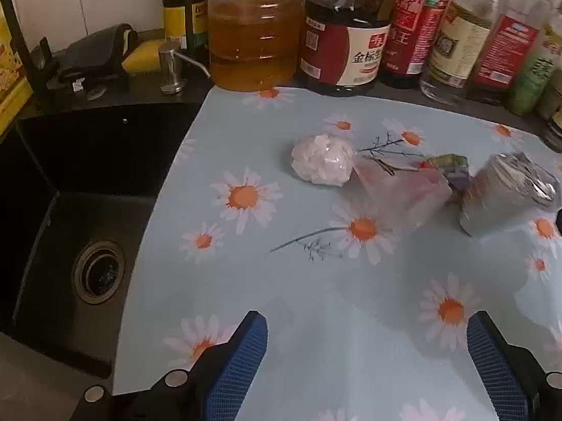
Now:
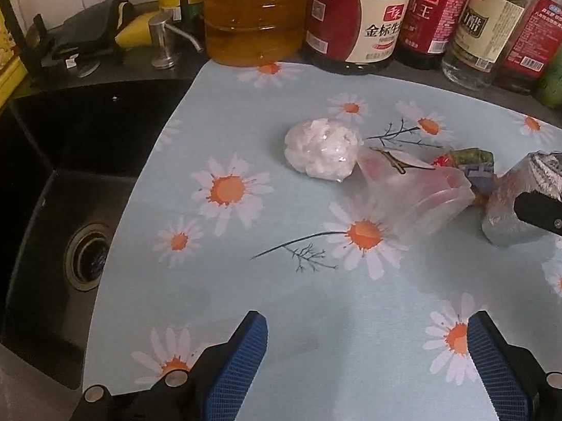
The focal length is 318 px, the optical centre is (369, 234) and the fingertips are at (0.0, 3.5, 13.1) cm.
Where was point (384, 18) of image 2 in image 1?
[368, 45]
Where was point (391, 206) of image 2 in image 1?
[384, 205]
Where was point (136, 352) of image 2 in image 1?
[167, 338]
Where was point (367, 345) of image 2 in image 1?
[370, 320]
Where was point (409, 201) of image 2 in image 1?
[399, 200]
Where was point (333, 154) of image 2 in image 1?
[334, 163]
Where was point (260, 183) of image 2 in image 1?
[272, 191]
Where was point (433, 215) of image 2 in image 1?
[419, 210]
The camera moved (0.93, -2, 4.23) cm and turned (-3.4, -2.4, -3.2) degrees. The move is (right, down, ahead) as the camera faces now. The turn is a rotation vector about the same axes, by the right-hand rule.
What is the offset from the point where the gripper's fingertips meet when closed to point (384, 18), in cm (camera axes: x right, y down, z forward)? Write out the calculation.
Same point in image 1: (368, 45)
Lens distortion: too large to triangulate
Depth ≈ 24.5 cm
Right of the camera ≈ 1.3 cm
Down from the camera ≈ -20.1 cm
Offset = (right, down, depth) − fingertips = (1.3, -20.1, 24.5) − (0.0, 3.5, 13.1) = (1.3, -23.6, 11.4) cm
Between the fingers? no
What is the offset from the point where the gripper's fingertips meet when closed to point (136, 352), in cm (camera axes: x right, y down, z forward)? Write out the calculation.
Same point in image 1: (167, 338)
Lens distortion: too large to triangulate
Depth ≈ 15.1 cm
Right of the camera ≈ -14.8 cm
Down from the camera ≈ 7.5 cm
Offset = (right, down, depth) − fingertips = (-14.8, 7.5, 15.1) − (0.0, 3.5, 13.1) = (-14.8, 4.0, 2.0) cm
Between the fingers? no
